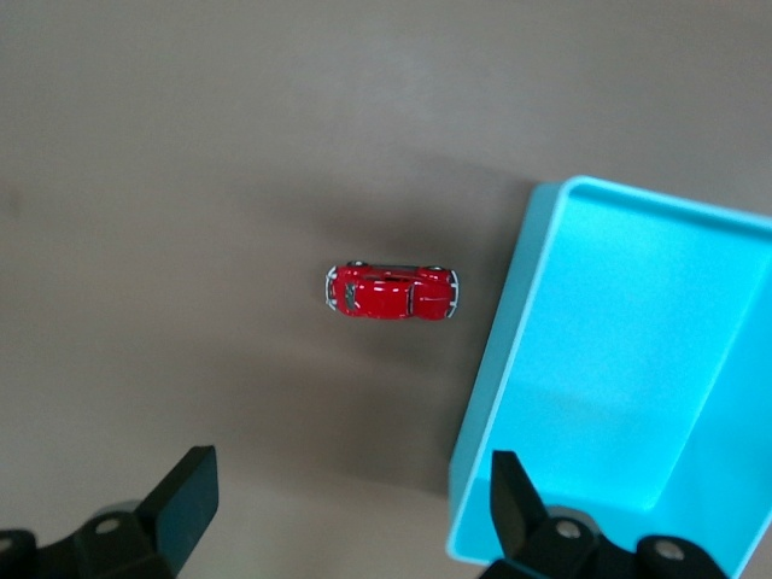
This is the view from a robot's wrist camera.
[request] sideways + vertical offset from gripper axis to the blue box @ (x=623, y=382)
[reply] 23.5 centimetres right / 5.9 centimetres down
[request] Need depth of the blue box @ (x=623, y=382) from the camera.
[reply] approximately 43.9 centimetres
